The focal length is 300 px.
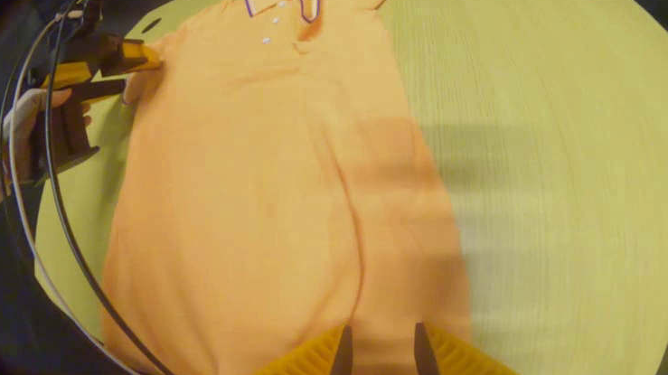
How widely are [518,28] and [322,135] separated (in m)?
0.199

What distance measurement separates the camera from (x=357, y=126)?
18.2cm

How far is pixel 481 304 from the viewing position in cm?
12.9

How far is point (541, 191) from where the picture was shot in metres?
0.139

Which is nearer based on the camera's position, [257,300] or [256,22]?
[257,300]

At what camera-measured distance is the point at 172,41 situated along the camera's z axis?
31.9cm

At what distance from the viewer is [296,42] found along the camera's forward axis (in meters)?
0.226

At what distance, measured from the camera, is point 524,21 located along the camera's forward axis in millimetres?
186

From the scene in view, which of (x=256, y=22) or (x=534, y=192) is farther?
(x=256, y=22)

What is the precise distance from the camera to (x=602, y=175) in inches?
5.05

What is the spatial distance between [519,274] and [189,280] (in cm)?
20.6

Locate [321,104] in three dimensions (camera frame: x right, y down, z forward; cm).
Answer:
(-0.9, -6.4, 19.5)

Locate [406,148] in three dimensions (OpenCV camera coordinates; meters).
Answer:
(0.042, -0.027, 0.170)

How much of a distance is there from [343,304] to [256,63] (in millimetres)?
218

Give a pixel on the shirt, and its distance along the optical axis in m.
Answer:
(270,170), 0.187 m

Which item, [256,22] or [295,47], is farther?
[256,22]

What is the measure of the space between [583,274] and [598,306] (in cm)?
2.6

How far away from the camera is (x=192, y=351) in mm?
164
